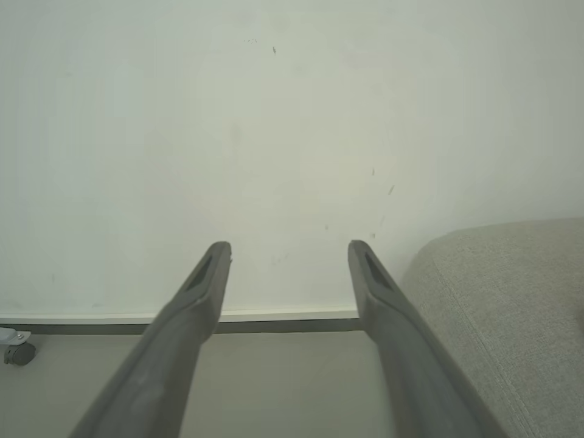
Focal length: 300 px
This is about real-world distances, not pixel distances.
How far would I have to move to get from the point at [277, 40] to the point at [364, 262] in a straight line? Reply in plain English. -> 46.2 cm
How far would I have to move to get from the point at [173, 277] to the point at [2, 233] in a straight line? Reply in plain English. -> 41.6 cm
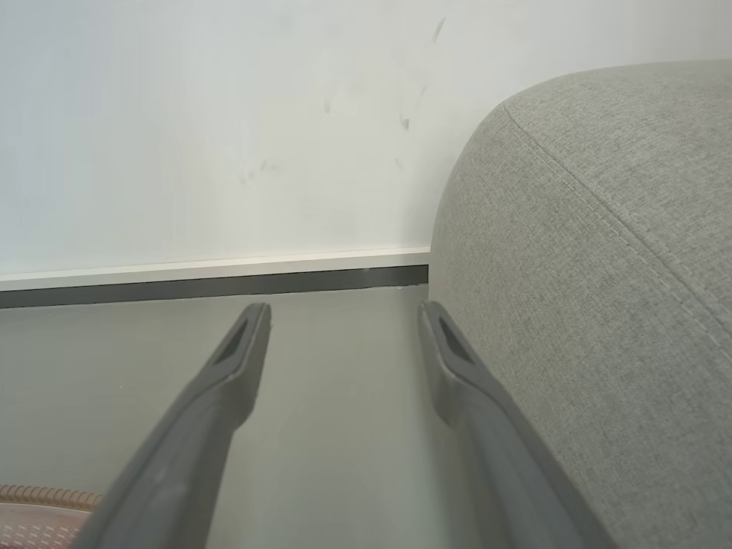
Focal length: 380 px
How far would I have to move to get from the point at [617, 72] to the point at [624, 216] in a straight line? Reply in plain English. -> 16.3 cm
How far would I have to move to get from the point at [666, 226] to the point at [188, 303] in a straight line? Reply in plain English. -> 60.8 cm
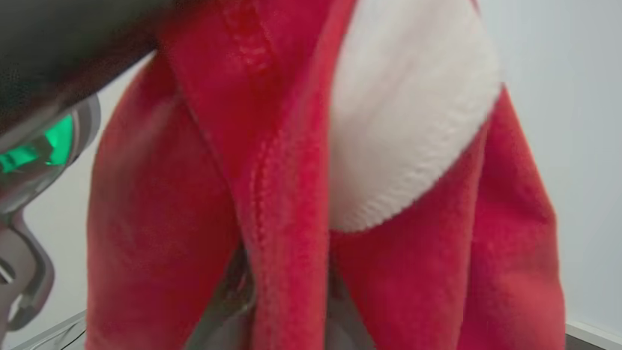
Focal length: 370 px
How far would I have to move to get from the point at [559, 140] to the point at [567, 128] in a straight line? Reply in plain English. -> 1.9 cm
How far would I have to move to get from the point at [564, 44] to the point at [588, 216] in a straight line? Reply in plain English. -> 23.2 cm
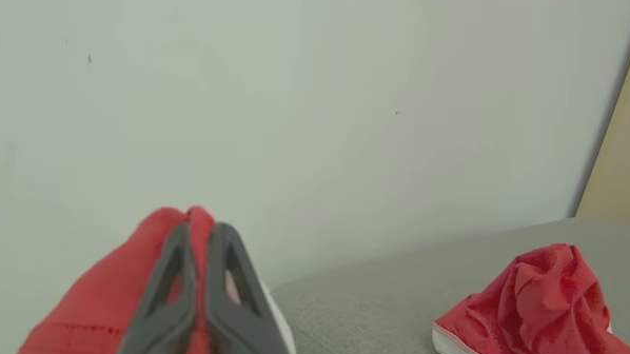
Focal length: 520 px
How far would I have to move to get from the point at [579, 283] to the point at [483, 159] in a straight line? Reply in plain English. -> 64.5 cm
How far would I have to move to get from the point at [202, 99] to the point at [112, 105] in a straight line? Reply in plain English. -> 12.5 cm
